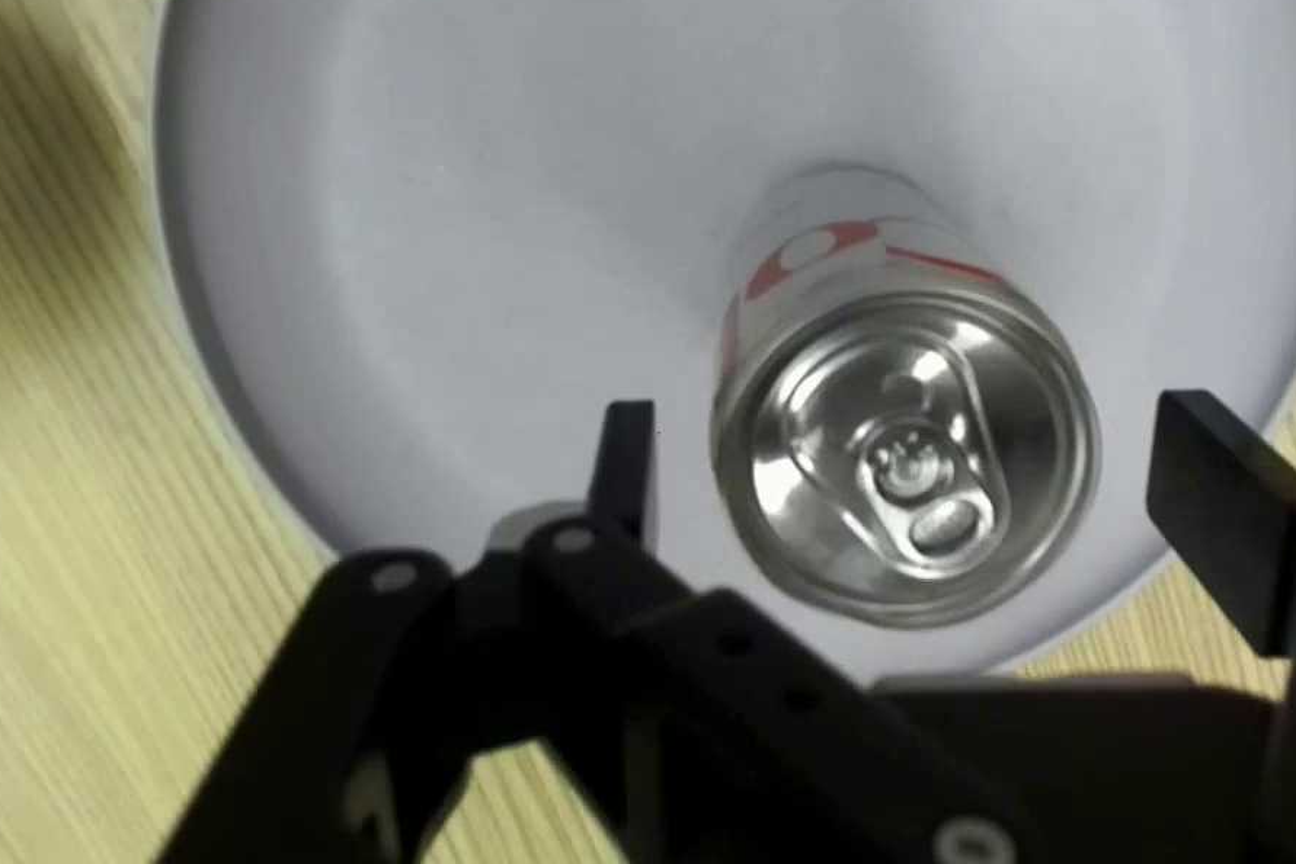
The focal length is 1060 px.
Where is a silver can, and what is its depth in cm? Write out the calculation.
Position in the image: (904, 408)
Endpoints: (743, 540), (1006, 281)
Size in pixels = sqrt((1006 - 743)^2 + (540 - 281)^2) = 369 px
Physical size: about 5.3 cm
Distance = focal length * physical size / size in pixels = 1060 * 5.3 / 369 = 15.2 cm
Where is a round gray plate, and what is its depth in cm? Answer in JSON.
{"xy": [534, 25], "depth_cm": 23.8}
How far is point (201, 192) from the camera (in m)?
0.243
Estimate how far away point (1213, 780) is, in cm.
8.3
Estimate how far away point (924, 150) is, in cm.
24.2
